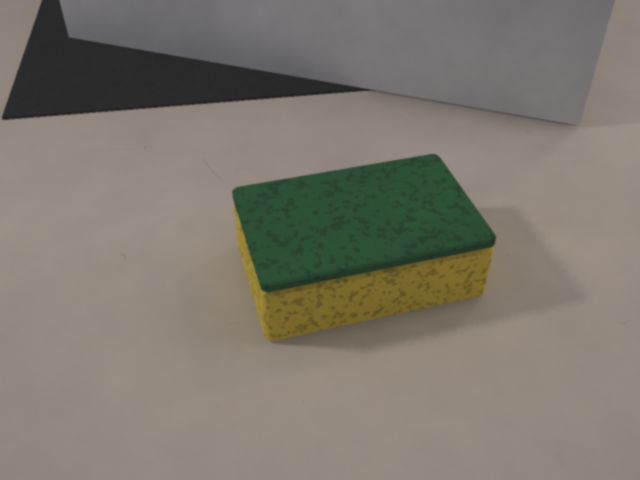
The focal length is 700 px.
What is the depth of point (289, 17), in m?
0.49
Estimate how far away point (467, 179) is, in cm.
43.1
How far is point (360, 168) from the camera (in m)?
0.37
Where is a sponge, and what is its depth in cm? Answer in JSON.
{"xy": [359, 244], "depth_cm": 32.7}
